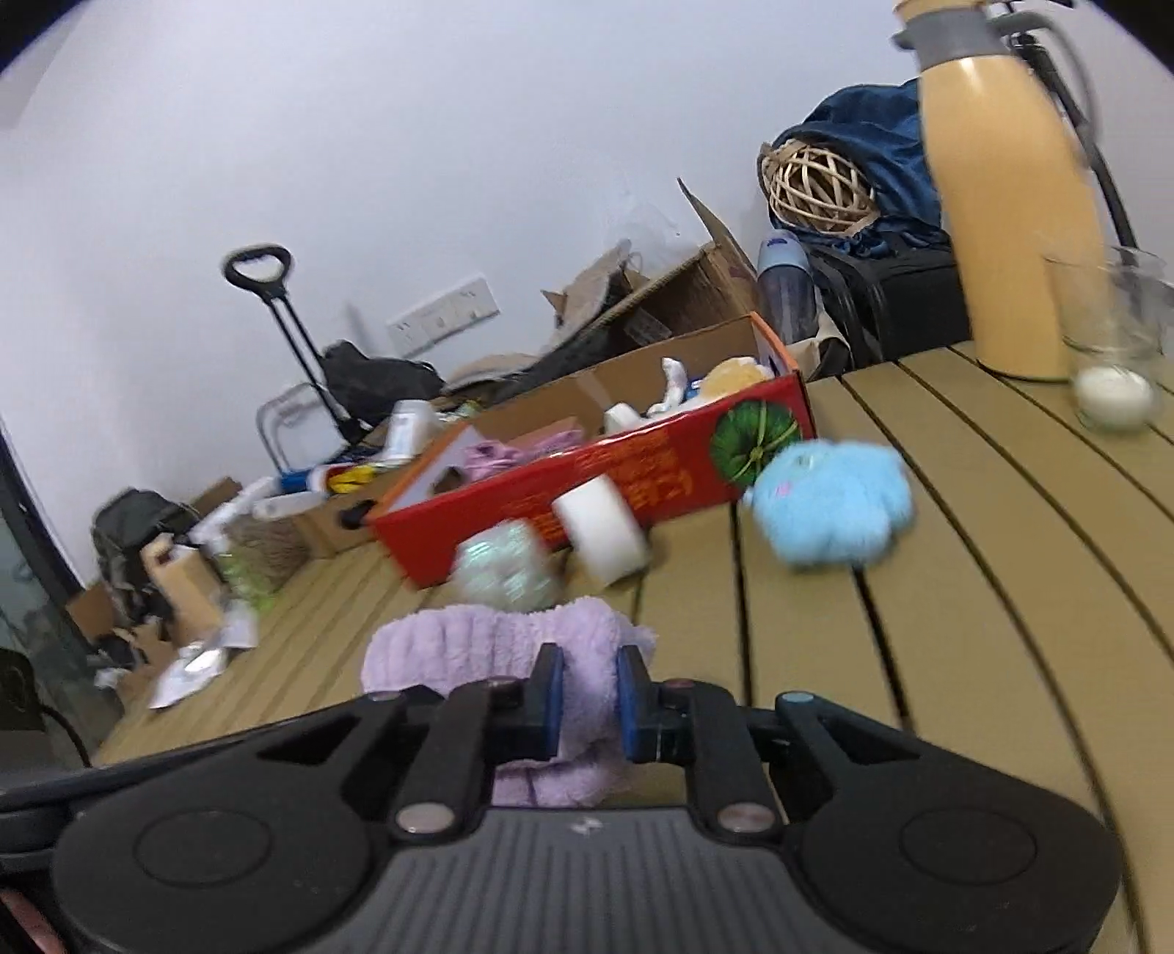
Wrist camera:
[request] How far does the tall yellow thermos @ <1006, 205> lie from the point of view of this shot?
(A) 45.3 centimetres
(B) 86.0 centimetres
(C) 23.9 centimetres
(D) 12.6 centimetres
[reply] C
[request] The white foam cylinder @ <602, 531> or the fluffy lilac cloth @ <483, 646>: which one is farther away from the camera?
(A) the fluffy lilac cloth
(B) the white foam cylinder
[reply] B
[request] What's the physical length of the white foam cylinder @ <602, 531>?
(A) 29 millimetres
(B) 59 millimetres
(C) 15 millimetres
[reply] B
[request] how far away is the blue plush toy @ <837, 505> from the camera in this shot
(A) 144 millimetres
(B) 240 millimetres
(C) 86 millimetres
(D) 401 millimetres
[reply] B
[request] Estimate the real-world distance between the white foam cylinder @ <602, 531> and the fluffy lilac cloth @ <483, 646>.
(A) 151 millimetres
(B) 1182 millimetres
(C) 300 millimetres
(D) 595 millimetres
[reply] A
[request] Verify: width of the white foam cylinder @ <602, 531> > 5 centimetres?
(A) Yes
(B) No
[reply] B
